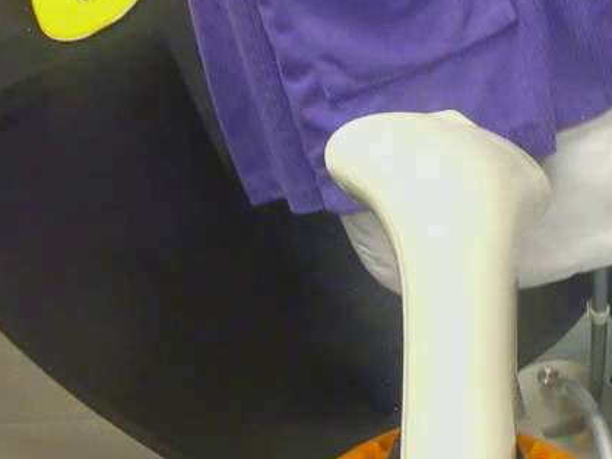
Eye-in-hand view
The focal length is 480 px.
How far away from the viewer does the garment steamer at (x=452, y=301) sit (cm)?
~12.6 centimetres
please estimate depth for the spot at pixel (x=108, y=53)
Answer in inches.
~14.5 inches
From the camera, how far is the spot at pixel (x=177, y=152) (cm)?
~40.7 centimetres
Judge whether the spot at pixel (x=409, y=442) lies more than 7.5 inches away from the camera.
No
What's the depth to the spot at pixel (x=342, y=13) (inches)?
~10.4 inches
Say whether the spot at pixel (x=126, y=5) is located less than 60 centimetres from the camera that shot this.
No
